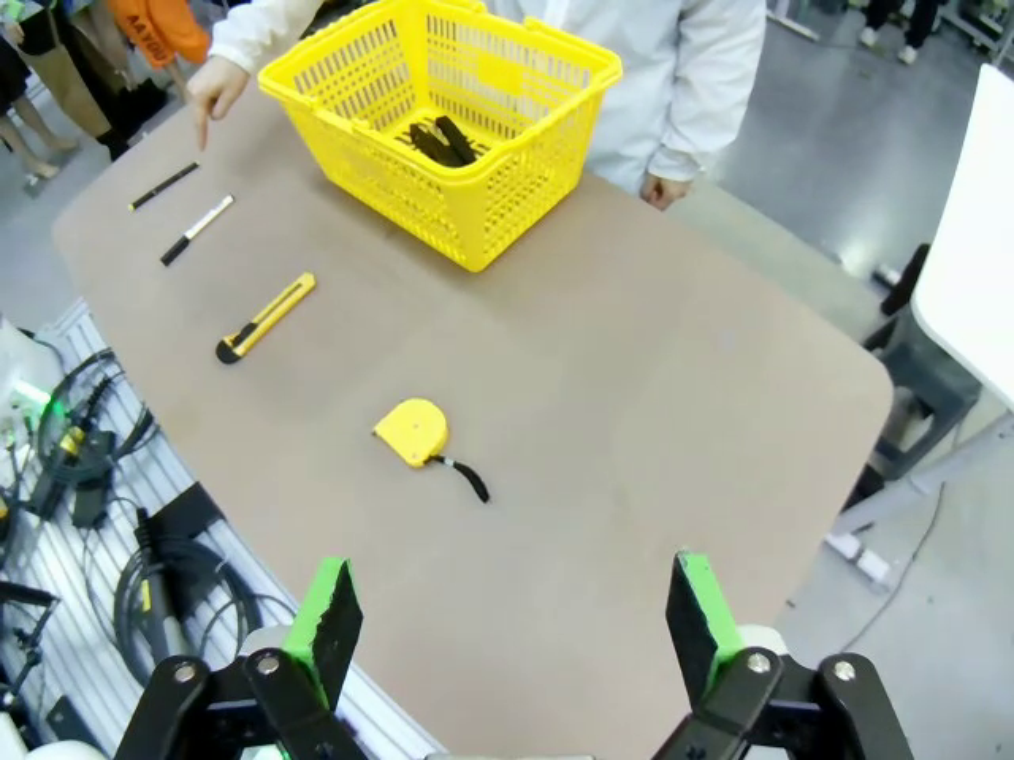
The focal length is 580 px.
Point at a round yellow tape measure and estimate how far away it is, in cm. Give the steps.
Location: (411, 431)
Opposite edges: (393, 408), (489, 496)
Size in the image = √((489 - 393)² + (496 - 408)²) = 130 px
True size ≈ 12.4 cm
Depth = focal length · true size / size in the image = 580 · 12.4 / 130 = 55.3 cm
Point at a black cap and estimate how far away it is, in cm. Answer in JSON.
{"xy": [178, 250], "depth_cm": 68.2}
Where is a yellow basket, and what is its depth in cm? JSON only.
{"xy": [436, 119], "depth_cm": 70.6}
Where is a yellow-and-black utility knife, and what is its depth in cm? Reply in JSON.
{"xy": [265, 315], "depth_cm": 61.6}
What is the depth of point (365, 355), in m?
0.597
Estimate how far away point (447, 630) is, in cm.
47.3
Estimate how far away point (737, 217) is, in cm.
184.4
